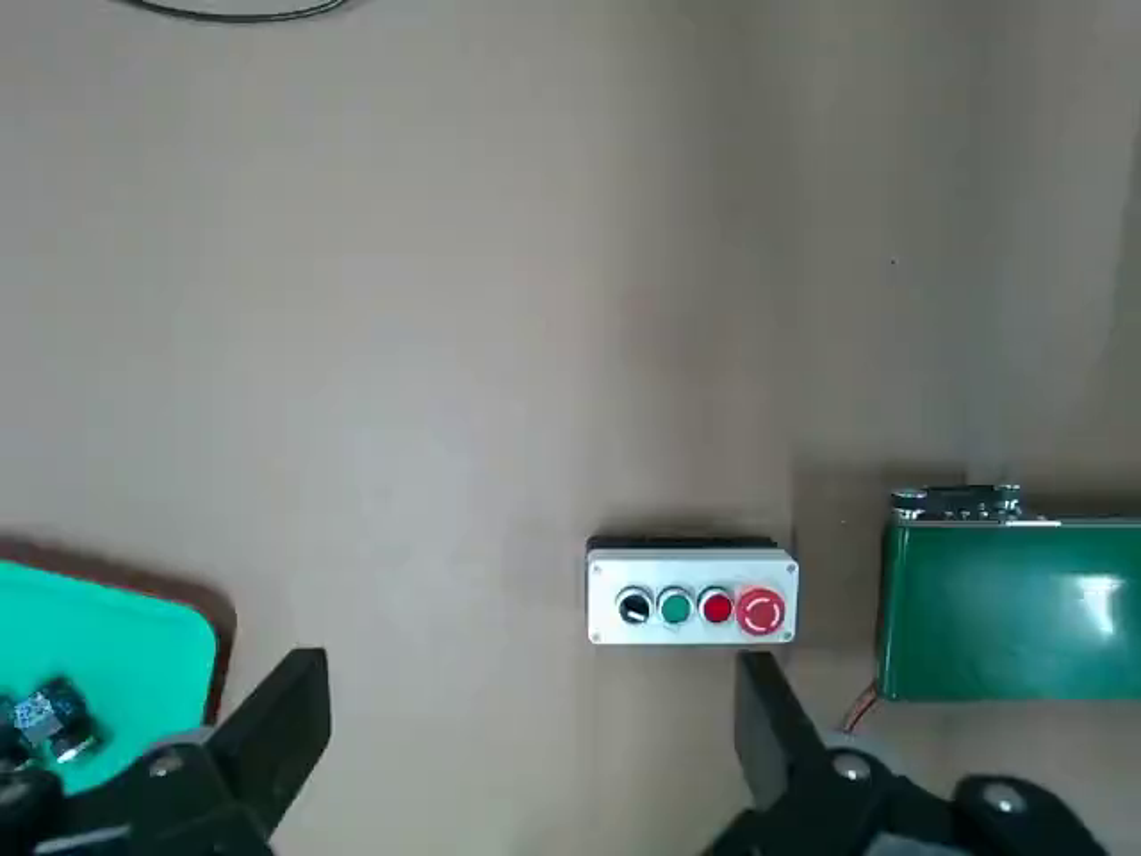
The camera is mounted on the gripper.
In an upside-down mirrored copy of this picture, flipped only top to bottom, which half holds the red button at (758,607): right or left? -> Right.
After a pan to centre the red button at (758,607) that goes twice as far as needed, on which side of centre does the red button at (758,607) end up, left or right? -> Left.
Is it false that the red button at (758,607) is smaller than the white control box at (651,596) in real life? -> No.
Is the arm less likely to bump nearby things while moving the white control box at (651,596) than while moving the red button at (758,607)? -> No.
